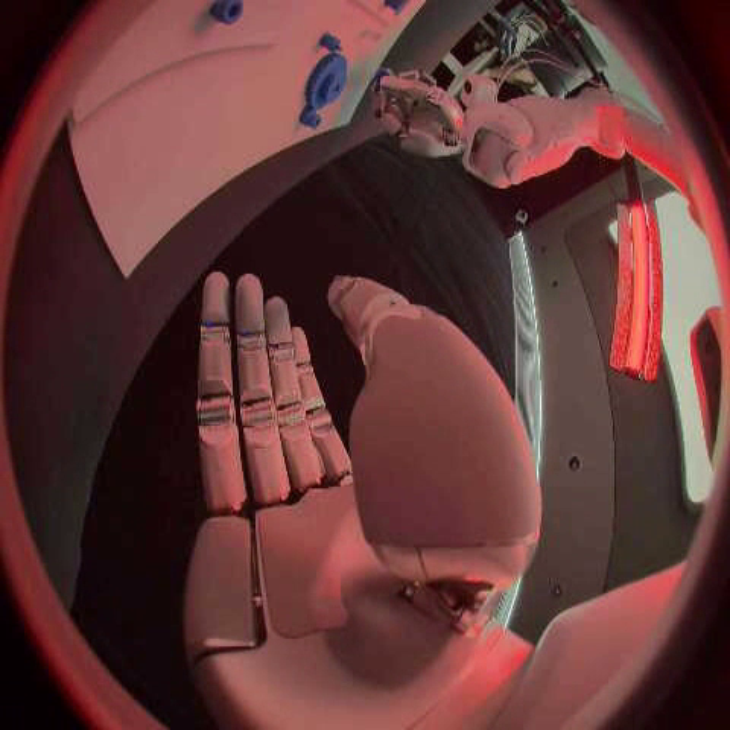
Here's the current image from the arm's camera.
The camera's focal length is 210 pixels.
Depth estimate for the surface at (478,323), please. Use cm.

113.5 cm, roughly.

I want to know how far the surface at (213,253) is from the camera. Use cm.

Depth: 21.5 cm.

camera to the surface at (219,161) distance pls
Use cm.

The depth is 12.2 cm.

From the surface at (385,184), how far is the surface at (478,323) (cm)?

That's roughly 85.1 cm.

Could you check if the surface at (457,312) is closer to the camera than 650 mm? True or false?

False

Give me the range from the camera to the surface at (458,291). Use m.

Roughly 1.081 m from the viewpoint.

